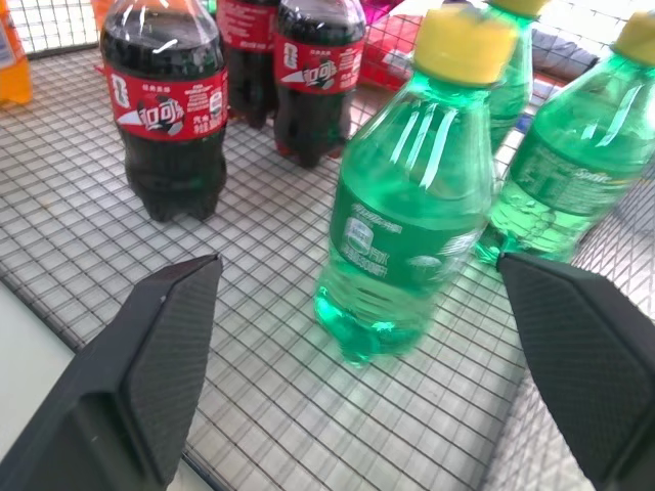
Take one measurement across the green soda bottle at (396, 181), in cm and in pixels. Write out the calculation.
Physical size ≈ 5.8 cm
Opposite edges: (341, 171), (491, 200)
Size in the image = √((491 - 341)² + (200 - 171)²) = 153 px
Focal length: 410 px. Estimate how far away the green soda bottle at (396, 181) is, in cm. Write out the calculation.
Distance = focal length · physical size / size in the image = 410 · 5.8 / 153 = 15.5 cm
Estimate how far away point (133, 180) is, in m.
0.24
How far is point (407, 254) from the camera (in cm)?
15.4
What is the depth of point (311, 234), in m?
0.28
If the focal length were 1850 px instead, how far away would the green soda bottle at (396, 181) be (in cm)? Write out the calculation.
Distance = focal length · physical size / size in the image = 1850 · 5.8 / 153 = 70.1 cm
